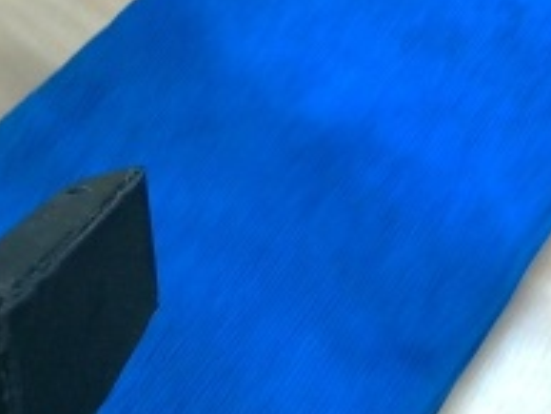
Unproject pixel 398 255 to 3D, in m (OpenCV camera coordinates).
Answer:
(0.030, 0.012, 0.147)

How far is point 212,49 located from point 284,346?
0.094m

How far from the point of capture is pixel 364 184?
157 mm

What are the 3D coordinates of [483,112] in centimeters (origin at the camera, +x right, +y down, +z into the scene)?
(5.5, -2.5, 15.8)

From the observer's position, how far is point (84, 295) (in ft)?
0.262

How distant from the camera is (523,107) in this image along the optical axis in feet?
0.509

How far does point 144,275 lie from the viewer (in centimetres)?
9.6

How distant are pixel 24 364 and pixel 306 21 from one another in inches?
5.65

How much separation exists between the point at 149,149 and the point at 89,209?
96 mm

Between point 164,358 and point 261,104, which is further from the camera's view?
point 261,104

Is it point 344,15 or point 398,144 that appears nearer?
point 398,144

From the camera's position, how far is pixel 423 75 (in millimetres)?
168

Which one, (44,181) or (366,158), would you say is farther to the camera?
(44,181)

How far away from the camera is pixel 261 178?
165 mm

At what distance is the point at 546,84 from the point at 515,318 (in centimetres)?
6.3

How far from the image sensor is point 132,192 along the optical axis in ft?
0.304

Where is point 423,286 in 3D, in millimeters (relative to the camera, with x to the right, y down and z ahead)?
(35, 19, 143)

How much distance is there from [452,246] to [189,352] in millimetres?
65

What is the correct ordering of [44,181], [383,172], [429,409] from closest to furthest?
[429,409] < [383,172] < [44,181]

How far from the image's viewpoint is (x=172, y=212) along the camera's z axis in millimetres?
168

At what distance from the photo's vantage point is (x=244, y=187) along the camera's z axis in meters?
0.165

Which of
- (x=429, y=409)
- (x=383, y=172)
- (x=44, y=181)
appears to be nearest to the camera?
(x=429, y=409)

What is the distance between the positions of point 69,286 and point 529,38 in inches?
5.49
